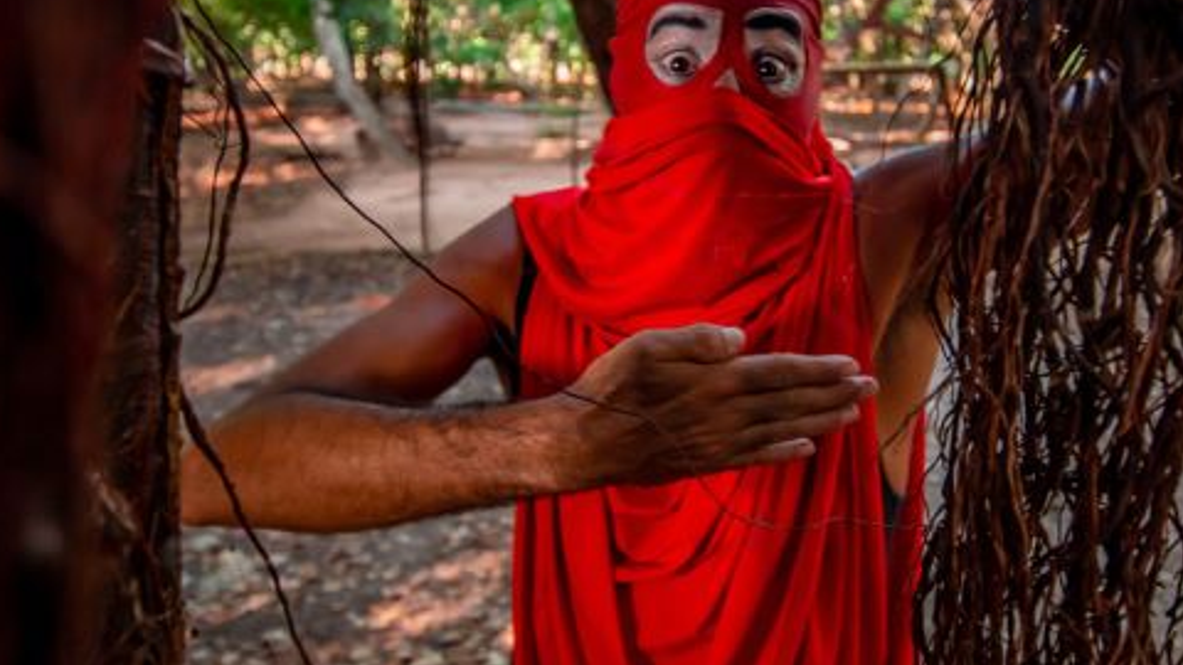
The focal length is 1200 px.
distance from camera to the red fabric costume at pixel (738, 540) (millimeters) = 888
the red fabric costume at pixel (738, 540) to the red mask at pixel (718, 38) dist (millimeters) = 394
viewer distance to pixel (723, 141) (millimeters) = 932
the red mask at pixel (718, 38) camera range (millimeters) = 970
d(pixel (1102, 346), pixel (765, 272)) (millimeters) = 466
estimated depth of pixel (513, 279) (millimeters) = 1018
pixel (1102, 346) camera depth (millimeters) = 494
